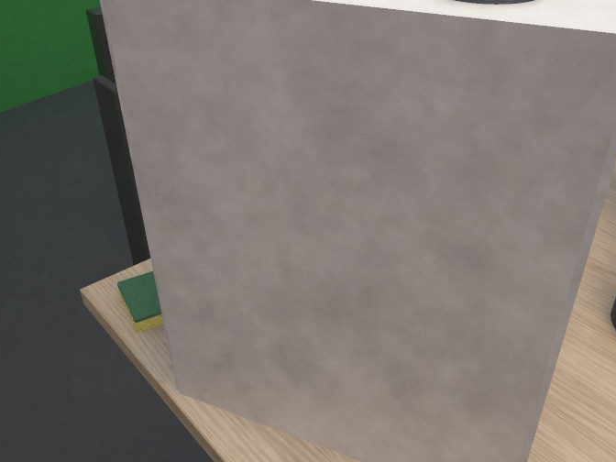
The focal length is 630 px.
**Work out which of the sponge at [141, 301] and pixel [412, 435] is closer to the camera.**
pixel [412, 435]

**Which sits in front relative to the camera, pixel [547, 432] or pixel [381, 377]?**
pixel [381, 377]

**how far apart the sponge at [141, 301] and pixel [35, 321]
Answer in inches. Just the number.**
62.5

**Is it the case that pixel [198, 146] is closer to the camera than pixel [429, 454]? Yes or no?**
yes

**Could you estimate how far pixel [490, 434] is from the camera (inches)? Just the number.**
21.1

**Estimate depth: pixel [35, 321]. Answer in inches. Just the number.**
86.5

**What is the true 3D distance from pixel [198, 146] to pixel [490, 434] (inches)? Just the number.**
13.7

